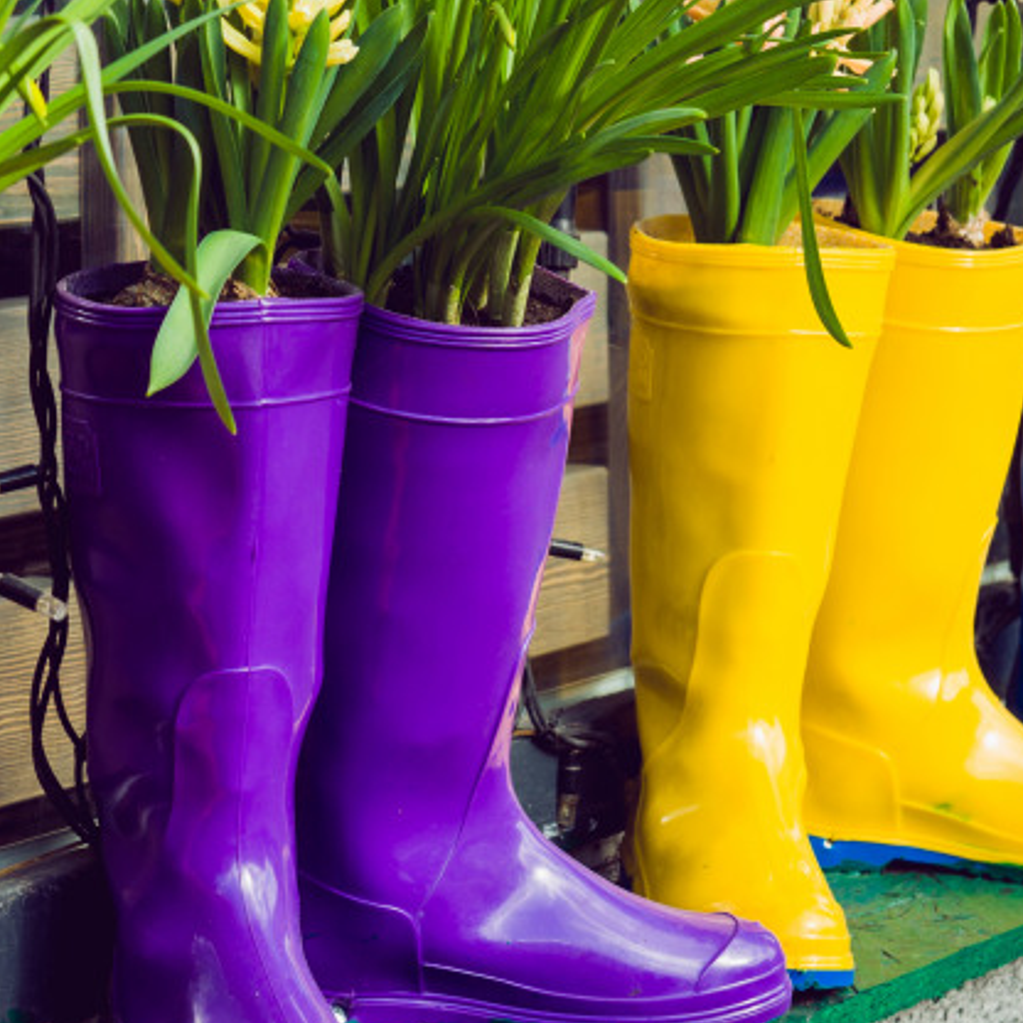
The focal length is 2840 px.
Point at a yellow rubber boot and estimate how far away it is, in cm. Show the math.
Location: (736, 564)
Opposite edges: (736, 247), (788, 972)
Apparent size = √((788 − 736)² + (972 − 247)²) = 727 px
Physical size ≈ 29.9 cm
Depth = focal length × physical size ÷ apparent size = 2840 × 29.9 ÷ 727 = 116.8 cm
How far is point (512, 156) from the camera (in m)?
1.06
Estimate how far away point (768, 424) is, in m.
1.16
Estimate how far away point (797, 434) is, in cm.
116.0
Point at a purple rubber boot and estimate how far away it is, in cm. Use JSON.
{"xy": [448, 729], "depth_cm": 109.2}
